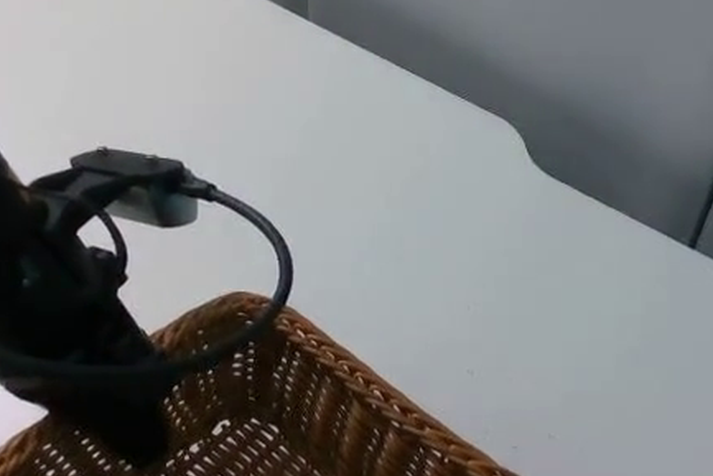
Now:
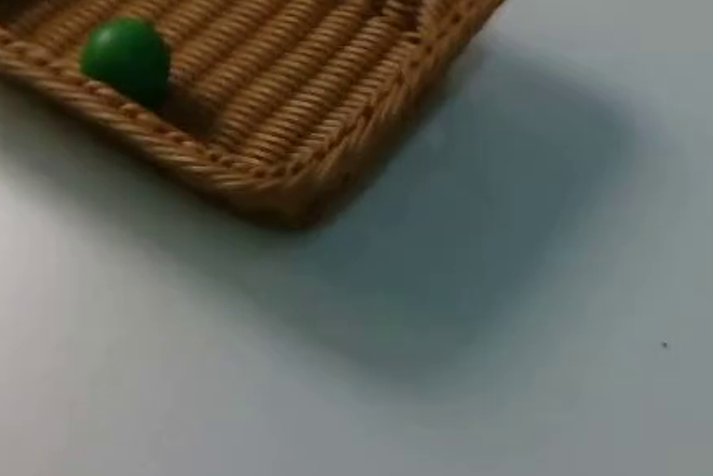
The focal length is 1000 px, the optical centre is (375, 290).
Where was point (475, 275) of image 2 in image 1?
out of view
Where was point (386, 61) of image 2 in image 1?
out of view
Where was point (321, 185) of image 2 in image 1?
out of view
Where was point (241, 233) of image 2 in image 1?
out of view
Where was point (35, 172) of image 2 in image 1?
out of view
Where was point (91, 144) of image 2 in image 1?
out of view
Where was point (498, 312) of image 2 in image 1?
out of view
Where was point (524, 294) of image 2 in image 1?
out of view
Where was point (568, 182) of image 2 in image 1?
out of view
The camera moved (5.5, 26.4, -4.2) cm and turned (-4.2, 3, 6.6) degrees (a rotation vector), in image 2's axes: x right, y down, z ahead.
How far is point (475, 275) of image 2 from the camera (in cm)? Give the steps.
Same point in image 1: out of view, so can't triangulate
Depth by eye ≈ 45.5 cm
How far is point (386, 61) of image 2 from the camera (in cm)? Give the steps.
Same point in image 1: out of view, so can't triangulate
Depth by eye ≈ 52.2 cm
